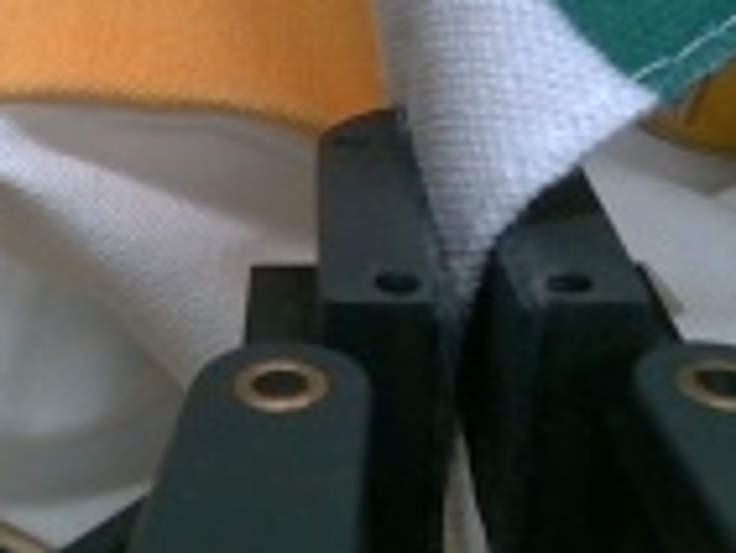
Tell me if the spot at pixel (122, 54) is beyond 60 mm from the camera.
yes
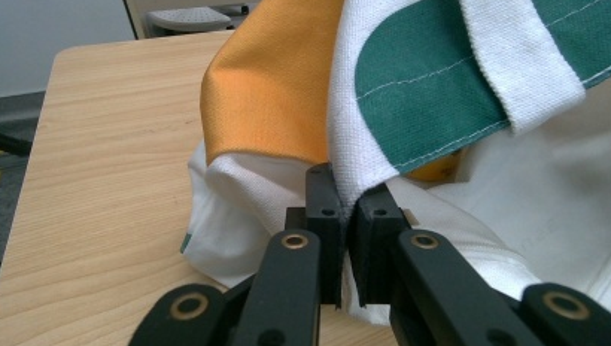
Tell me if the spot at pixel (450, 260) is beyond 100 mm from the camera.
no
